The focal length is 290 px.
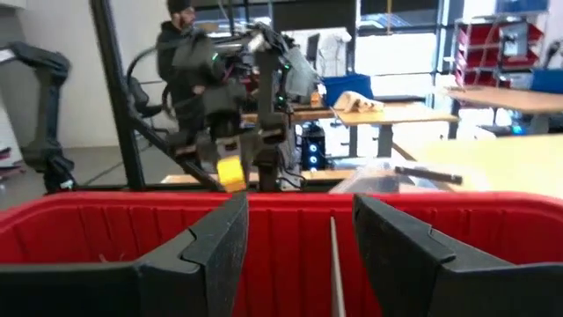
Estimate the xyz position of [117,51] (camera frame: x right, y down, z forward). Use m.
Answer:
(-0.381, -0.245, 0.673)

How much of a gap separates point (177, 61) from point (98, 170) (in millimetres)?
3519

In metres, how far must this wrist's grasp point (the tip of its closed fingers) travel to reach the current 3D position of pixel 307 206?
0.20

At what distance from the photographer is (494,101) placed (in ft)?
7.66

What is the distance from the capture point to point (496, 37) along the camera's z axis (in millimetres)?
3525

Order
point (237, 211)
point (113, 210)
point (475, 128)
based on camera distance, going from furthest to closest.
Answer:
point (475, 128) > point (113, 210) > point (237, 211)

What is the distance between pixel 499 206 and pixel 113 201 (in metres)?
0.40

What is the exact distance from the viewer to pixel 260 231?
0.31m

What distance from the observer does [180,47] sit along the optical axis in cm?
43.9

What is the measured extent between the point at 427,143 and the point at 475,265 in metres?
1.06

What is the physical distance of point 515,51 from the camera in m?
3.38

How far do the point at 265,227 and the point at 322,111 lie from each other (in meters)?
2.05

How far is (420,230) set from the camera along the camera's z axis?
74 millimetres

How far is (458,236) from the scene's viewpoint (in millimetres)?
282

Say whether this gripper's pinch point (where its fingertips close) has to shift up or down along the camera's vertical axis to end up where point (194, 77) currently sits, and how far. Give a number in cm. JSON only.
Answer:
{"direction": "up", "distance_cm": 13.3}

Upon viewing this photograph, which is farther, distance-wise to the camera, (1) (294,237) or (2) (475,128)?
(2) (475,128)

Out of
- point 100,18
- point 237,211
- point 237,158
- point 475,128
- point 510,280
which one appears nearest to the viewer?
point 510,280

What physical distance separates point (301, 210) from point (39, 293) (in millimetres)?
271

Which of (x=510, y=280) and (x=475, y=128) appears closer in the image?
(x=510, y=280)

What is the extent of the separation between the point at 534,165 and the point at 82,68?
4794 millimetres

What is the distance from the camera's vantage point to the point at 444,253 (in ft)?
0.21

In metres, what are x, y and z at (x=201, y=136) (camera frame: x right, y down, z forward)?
(-0.116, -0.028, 0.426)

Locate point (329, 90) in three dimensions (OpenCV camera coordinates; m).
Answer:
(0.416, -0.545, 2.399)

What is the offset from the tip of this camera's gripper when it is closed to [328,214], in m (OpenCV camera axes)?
(0.040, 0.042, 0.187)

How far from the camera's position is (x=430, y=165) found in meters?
0.53

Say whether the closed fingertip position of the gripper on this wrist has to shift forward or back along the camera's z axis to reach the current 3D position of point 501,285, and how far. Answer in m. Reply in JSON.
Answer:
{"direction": "back", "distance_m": 0.065}
